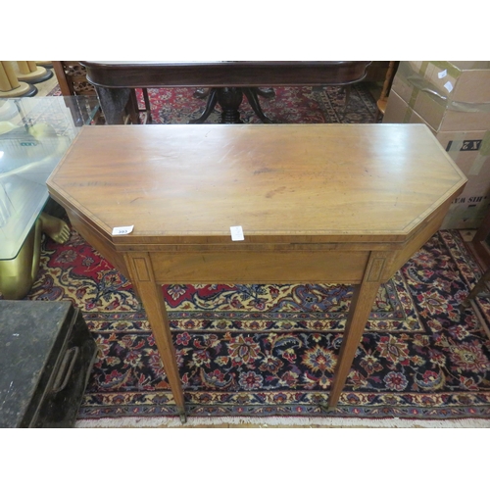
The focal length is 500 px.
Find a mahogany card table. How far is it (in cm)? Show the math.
Position in the image: (256, 210)
Endpoints: (65, 207), (447, 210)
Apparent size = sqrt((447 - 65)**2 + (210 - 207)**2) = 382 px
True size ~ 91.4 cm
Distance from the camera = focal length * true size / apparent size = 500 * 91.4 / 382 = 119.6 cm
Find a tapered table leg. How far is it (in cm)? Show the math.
Position in the image: (157, 321)
Endpoints: (137, 255), (184, 421)
Apparent size = sqrt((184 - 137)**2 + (421 - 255)**2) = 173 px
True size ~ 44.0 cm
Distance from the camera = focal length * true size / apparent size = 500 * 44.0 / 173 = 127.2 cm
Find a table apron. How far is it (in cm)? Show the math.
Position in the image: (260, 268)
Endpoints: (152, 266), (366, 264)
Apparent size = sqrt((366 - 152)**2 + (266 - 264)**2) = 214 px
True size ~ 50.5 cm
Distance from the camera = focal length * true size / apparent size = 500 * 50.5 / 214 = 118.0 cm
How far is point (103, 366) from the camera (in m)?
1.770
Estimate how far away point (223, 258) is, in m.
1.162
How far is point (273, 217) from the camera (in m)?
1.127
